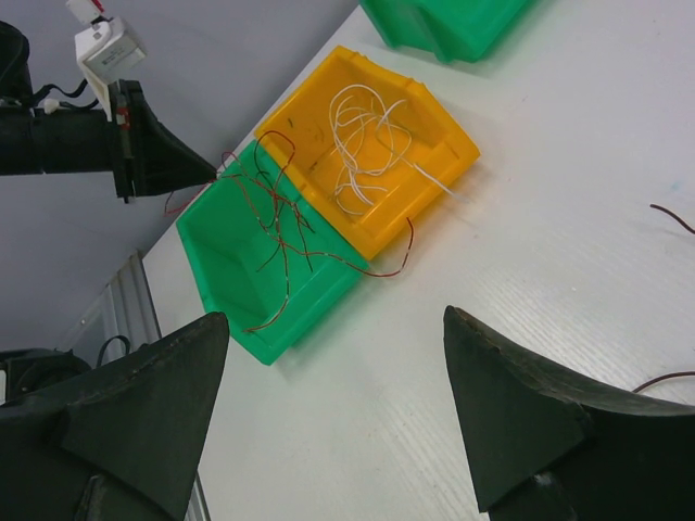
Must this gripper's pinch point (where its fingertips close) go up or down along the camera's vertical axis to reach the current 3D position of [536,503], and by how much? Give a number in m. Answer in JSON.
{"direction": "down", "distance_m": 0.024}

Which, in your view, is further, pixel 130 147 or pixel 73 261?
pixel 73 261

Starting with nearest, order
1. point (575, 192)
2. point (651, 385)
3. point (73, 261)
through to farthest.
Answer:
point (651, 385), point (575, 192), point (73, 261)

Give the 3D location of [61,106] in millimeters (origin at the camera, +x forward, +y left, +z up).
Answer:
(367, 249, 135)

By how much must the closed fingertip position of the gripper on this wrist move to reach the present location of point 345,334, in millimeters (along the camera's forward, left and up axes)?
(203, -2, -39)

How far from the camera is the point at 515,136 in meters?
0.337

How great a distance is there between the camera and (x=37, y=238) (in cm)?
57.6

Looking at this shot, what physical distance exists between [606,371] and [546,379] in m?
0.187

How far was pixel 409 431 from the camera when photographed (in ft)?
0.938

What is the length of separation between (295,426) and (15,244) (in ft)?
1.607

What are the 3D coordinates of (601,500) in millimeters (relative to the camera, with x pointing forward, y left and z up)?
(60, -36, -34)

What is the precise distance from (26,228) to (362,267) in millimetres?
495

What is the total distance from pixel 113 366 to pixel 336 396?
0.835 feet

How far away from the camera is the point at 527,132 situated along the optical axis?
1.092 feet

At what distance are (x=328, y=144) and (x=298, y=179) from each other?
127mm

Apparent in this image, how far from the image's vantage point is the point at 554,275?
0.899 ft

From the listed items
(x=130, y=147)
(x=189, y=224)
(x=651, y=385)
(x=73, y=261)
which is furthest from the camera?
(x=73, y=261)

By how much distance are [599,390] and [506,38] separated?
1.306 feet

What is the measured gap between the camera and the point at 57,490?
0.064m

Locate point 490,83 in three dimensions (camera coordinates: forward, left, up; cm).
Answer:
(37.7, -12.5, 16.0)

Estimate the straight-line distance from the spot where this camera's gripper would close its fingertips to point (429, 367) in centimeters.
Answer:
16.9

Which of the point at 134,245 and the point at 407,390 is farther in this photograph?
the point at 134,245

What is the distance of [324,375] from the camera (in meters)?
0.347

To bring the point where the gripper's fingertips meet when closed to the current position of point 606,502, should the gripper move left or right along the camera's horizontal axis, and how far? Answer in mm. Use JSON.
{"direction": "right", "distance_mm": 41}

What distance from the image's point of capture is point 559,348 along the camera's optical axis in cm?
25.4

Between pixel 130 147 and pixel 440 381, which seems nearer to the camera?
pixel 440 381

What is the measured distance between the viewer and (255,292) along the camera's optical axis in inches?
16.84
